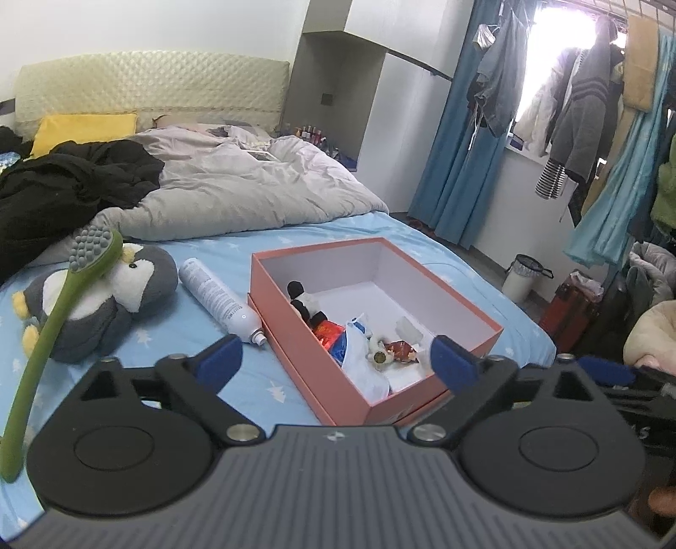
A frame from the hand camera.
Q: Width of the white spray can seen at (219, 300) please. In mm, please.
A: approximately 59 millimetres
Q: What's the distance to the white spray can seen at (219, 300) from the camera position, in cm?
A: approximately 51.8 centimetres
